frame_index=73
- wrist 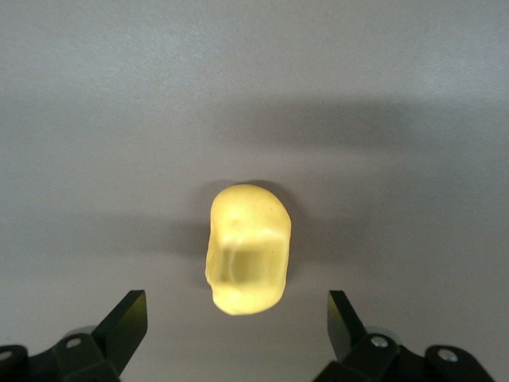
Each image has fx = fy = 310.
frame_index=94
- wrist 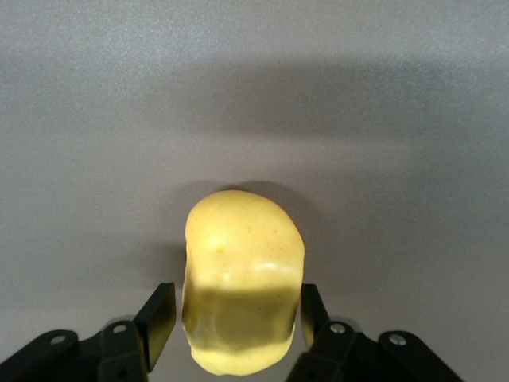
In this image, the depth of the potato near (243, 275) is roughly 12.5 cm.
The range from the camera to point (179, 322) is 17.8 cm.
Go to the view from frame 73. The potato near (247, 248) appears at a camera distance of 17.4 cm.
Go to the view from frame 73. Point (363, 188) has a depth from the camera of 20.5 cm.
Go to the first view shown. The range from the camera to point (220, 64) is 18.1 cm.
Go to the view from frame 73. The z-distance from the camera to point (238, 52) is 17.9 cm.
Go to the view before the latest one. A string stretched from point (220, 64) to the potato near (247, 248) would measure 10.8 cm.
